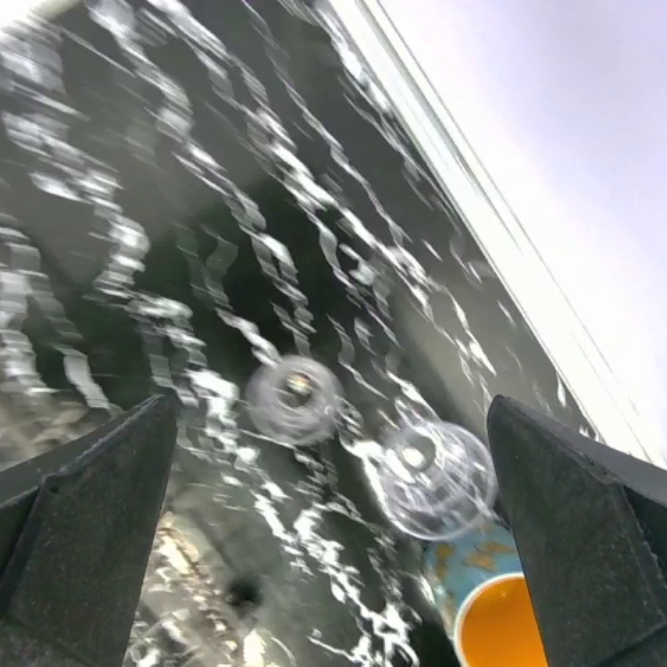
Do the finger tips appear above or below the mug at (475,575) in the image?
above

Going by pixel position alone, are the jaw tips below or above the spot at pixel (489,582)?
above

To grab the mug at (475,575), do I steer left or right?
right

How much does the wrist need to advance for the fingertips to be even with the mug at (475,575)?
approximately 0.035 m

